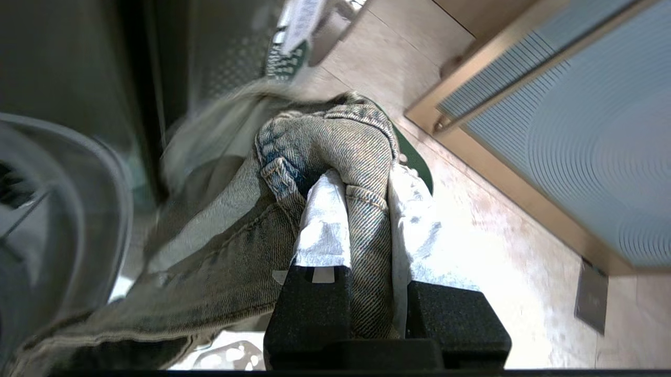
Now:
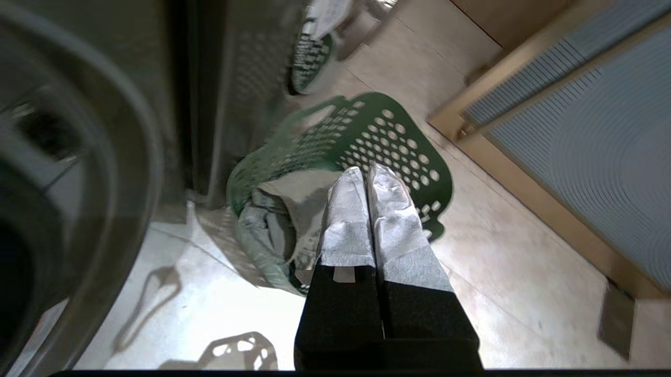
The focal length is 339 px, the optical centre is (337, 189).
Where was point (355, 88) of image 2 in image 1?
[331, 85]
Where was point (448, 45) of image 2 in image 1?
[422, 37]
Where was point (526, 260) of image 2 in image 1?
[506, 247]
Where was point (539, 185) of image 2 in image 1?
[516, 173]
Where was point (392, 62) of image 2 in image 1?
[367, 56]
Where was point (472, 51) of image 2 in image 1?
[445, 42]
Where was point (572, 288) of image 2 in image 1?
[551, 271]
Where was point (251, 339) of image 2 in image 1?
[241, 347]
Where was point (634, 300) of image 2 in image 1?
[607, 277]
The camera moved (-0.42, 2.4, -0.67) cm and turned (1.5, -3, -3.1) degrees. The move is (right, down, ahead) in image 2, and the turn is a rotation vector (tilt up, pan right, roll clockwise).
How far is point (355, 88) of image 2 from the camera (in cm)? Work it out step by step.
In image 1: (331, 85)
Lens distortion: small
With the camera's turn undone = (331, 85) rotated by (-1.5, 3, 3.1) degrees = (354, 95)
Parallax in y = 95 - 88 = 7 px, too small to triangulate
Depth: about 107.2 cm
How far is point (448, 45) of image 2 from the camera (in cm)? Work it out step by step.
In image 1: (422, 37)
Lens distortion: small
With the camera's turn undone = (422, 37) rotated by (-1.5, 3, 3.1) degrees = (448, 51)
Parallax in y = 51 - 45 = 6 px, too small to triangulate
Depth: about 127.5 cm
